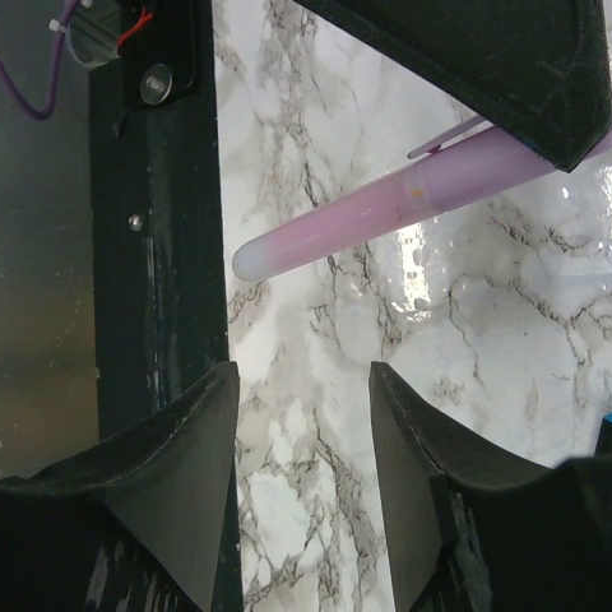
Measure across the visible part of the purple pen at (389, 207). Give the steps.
Physical size ≈ 1.4 cm
Endpoints: (378, 178), (398, 228)
Size in pixels = √((398 − 378)² + (228 − 178)²) = 54 px
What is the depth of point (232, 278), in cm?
33.0
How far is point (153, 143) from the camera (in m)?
0.367
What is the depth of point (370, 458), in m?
0.282
